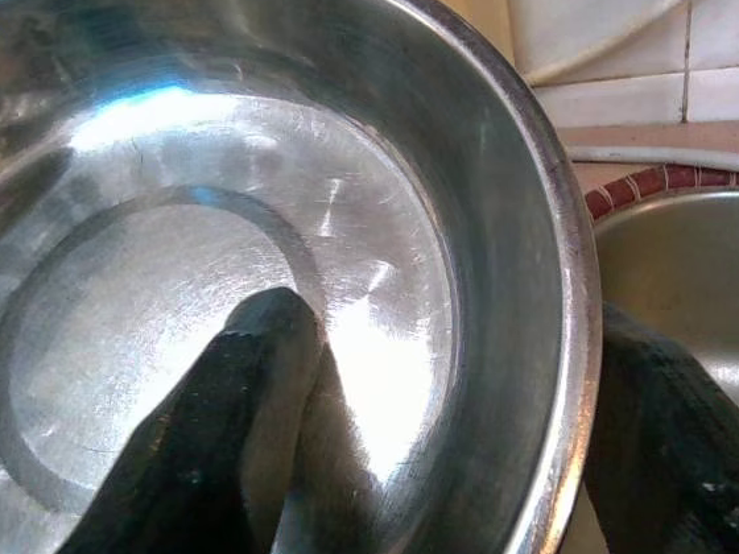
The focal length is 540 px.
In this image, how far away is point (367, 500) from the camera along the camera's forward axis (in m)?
0.097

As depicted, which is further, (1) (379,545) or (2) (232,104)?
(2) (232,104)

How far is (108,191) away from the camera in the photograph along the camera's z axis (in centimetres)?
14.1

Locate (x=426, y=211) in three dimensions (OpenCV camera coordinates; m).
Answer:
(0.013, -0.015, 0.118)

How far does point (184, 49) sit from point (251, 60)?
0.060ft

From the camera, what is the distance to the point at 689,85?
13.90 inches

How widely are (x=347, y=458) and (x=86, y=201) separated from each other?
0.319 feet

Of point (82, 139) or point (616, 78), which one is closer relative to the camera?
point (82, 139)

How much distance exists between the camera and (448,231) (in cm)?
11.3

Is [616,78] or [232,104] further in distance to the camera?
[616,78]

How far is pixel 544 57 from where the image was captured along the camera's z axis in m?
0.395

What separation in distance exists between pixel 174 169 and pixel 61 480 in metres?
0.078

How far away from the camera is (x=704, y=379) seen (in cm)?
6.8

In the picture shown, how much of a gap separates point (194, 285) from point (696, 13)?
368 millimetres

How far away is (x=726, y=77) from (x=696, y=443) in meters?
0.376

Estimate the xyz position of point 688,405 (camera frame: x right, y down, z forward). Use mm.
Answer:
(40, 16, 64)

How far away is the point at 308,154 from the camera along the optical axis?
0.430 ft

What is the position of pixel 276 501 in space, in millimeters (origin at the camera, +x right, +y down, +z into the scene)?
(-13, 30, 71)

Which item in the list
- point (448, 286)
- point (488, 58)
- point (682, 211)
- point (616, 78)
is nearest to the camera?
point (488, 58)

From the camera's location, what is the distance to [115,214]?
13.9cm

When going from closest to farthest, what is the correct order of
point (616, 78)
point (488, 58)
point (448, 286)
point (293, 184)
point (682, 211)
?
point (488, 58) < point (448, 286) < point (293, 184) < point (682, 211) < point (616, 78)

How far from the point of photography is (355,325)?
113 millimetres

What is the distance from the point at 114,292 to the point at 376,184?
6.9 centimetres
